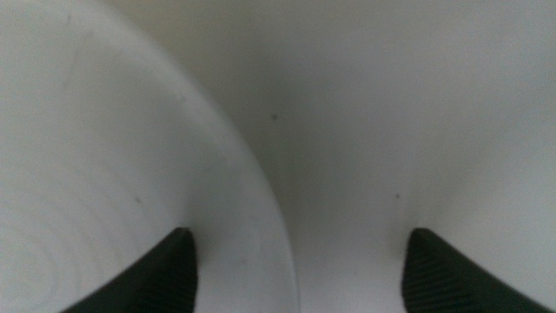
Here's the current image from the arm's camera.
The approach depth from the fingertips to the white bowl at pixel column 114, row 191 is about 1.0cm.
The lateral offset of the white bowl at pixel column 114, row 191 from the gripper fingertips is 5.7cm left.
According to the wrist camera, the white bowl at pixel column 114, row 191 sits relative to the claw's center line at 1.9cm up.
